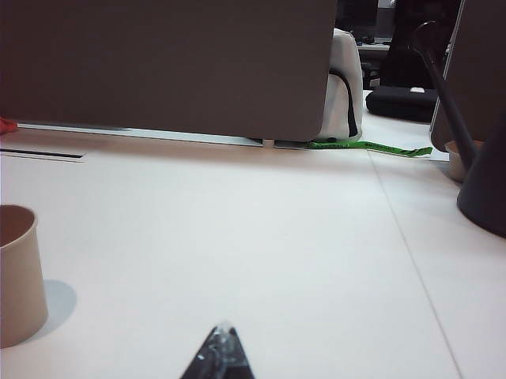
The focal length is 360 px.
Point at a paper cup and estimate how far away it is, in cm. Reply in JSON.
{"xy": [17, 276], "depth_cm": 26.2}
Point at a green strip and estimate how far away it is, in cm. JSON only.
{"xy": [370, 146], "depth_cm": 73.9}
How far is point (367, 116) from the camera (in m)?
0.995
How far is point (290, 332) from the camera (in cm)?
30.5
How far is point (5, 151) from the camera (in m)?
0.651
